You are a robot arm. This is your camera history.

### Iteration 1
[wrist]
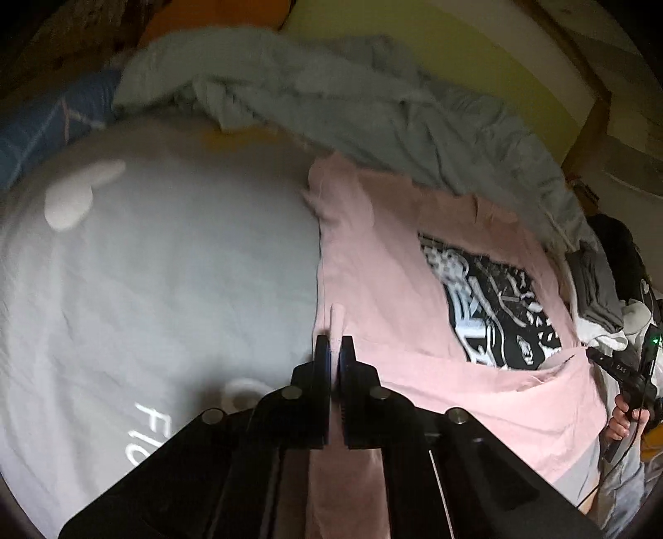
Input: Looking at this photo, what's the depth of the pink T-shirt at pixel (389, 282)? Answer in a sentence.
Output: The camera's distance to the pink T-shirt at pixel (389, 282) comes out to 0.210 m.
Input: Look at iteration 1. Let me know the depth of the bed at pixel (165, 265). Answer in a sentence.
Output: The bed at pixel (165, 265) sits 0.154 m from the camera.

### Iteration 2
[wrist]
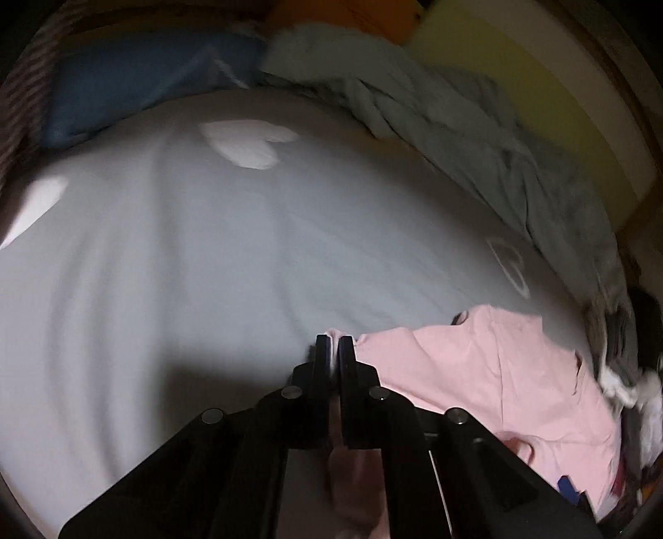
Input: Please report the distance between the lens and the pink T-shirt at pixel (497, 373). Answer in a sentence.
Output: The pink T-shirt at pixel (497, 373) is at a depth of 0.173 m.
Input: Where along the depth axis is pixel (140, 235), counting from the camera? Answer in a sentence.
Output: The camera sees pixel (140, 235) at a depth of 0.126 m.
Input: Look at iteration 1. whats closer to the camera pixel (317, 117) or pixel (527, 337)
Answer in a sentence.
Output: Between pixel (317, 117) and pixel (527, 337), the one closer to the camera is pixel (527, 337).
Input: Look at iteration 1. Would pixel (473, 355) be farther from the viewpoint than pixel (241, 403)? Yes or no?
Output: yes

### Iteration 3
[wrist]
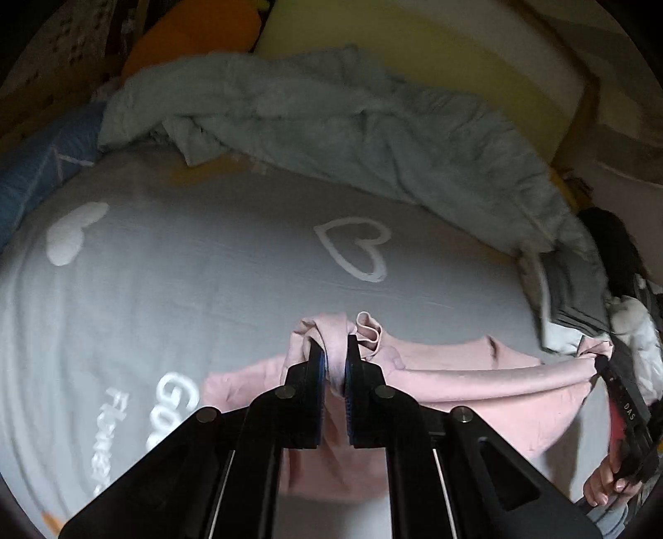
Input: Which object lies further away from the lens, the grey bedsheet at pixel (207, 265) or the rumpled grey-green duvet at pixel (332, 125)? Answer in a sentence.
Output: Between the grey bedsheet at pixel (207, 265) and the rumpled grey-green duvet at pixel (332, 125), the more distant from the lens is the rumpled grey-green duvet.
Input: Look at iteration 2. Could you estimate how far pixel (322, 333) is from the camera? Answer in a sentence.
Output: By my estimate, pixel (322, 333) is 0.145 m from the camera.
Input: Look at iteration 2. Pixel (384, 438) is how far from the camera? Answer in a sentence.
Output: The camera's distance to pixel (384, 438) comes out to 0.062 m.
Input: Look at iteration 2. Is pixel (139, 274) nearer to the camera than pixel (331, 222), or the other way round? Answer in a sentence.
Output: Of pixel (331, 222) and pixel (139, 274), the shallower in depth is pixel (139, 274).
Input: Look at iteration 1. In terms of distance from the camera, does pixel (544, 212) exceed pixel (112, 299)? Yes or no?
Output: yes
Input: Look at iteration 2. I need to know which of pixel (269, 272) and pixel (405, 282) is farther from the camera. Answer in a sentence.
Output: Measured from the camera, the farther of pixel (269, 272) and pixel (405, 282) is pixel (405, 282).
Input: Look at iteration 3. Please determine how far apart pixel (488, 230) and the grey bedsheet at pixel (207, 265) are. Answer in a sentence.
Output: Measured in 3D, the distance from pixel (488, 230) to the grey bedsheet at pixel (207, 265) is 0.505 m.
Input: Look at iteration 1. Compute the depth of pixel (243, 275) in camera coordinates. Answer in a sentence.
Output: Pixel (243, 275) is at a depth of 0.174 m.
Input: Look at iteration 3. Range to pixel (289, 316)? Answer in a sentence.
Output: The camera is separated from pixel (289, 316) by 0.239 m.
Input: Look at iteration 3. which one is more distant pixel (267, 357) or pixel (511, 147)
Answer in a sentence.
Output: Of pixel (267, 357) and pixel (511, 147), the one with the larger depth is pixel (511, 147).
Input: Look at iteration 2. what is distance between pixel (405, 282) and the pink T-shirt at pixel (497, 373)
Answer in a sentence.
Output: A straight line from pixel (405, 282) to the pink T-shirt at pixel (497, 373) would be 0.118 m long.
